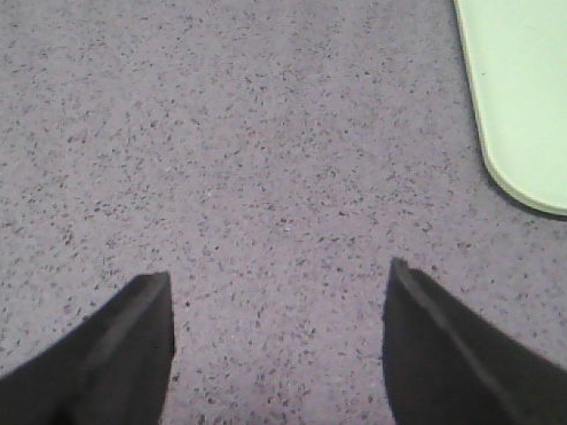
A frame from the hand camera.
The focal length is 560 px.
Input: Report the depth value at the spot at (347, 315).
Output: 26.2 centimetres
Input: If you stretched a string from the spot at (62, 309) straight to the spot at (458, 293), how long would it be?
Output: 18.3 centimetres
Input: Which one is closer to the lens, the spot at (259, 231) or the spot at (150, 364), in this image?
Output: The spot at (150, 364)
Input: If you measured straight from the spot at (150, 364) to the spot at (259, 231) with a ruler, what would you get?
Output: 18.0 centimetres
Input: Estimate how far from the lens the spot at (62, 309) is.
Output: 24.6 centimetres
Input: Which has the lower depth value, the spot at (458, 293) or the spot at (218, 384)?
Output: The spot at (218, 384)
